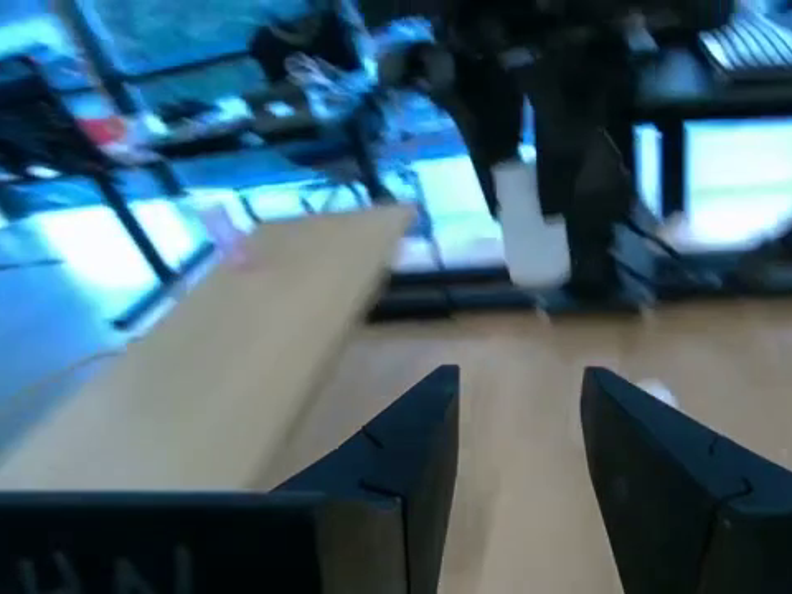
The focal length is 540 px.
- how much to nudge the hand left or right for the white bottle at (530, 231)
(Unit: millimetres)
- For the white bottle at (530, 231): 18 millimetres right.
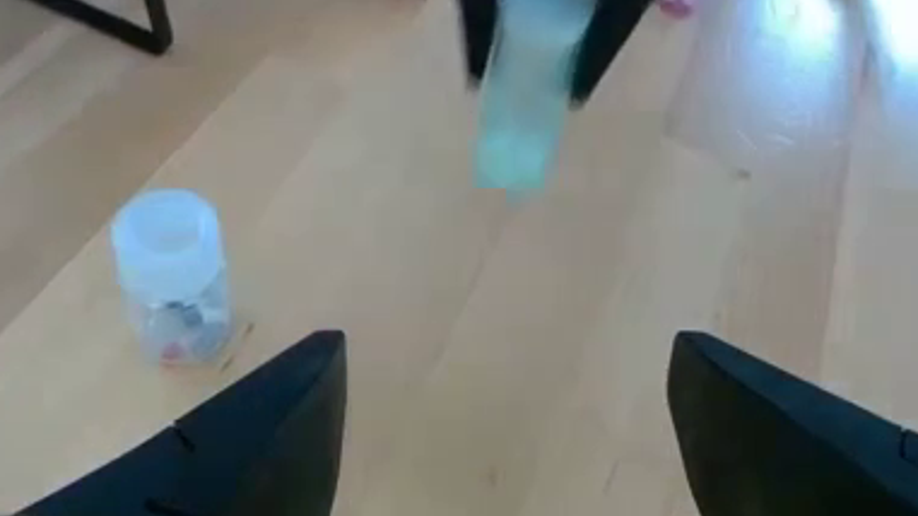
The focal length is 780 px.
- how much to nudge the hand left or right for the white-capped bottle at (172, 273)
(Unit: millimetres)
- For the white-capped bottle at (172, 273): 90 millimetres left.
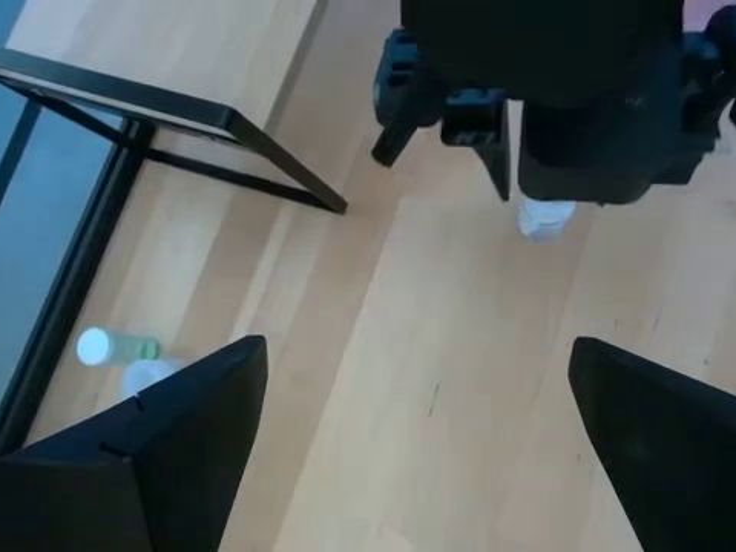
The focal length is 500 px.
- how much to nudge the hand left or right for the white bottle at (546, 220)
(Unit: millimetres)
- For the white bottle at (546, 220): 99 millimetres right.
